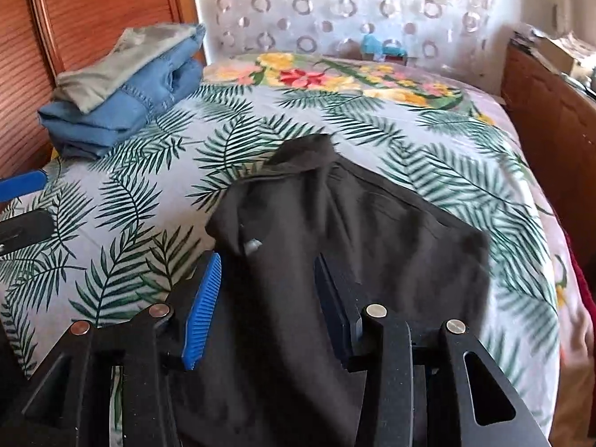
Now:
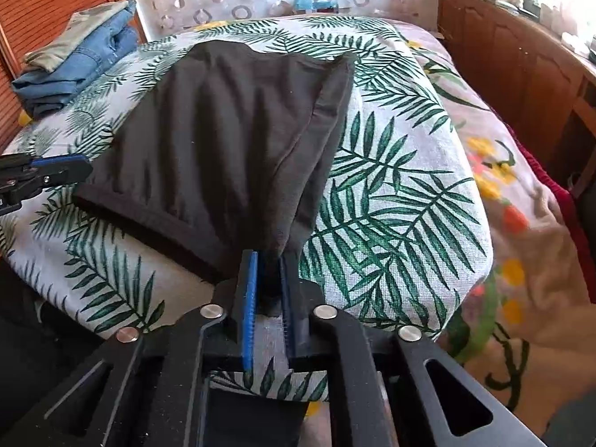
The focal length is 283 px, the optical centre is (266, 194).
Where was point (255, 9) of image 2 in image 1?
[321, 43]
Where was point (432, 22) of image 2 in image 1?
[496, 85]
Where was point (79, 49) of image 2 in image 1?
[126, 87]
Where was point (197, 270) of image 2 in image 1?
out of view
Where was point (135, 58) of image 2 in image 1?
[197, 108]
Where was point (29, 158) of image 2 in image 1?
moved
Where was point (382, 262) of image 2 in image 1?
out of view
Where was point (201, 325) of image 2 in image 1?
on the gripper
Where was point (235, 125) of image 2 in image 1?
hidden
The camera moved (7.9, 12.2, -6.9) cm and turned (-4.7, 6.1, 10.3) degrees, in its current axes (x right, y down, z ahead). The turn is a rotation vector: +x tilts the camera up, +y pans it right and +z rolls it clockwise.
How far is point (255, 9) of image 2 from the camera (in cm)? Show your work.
In image 1: (321, 43)
Lens distortion: too large to triangulate
Estimated depth ≈ 182.4 cm
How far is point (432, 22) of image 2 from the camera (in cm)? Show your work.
In image 1: (496, 85)
Lens distortion: too large to triangulate
Estimated depth ≈ 155.2 cm
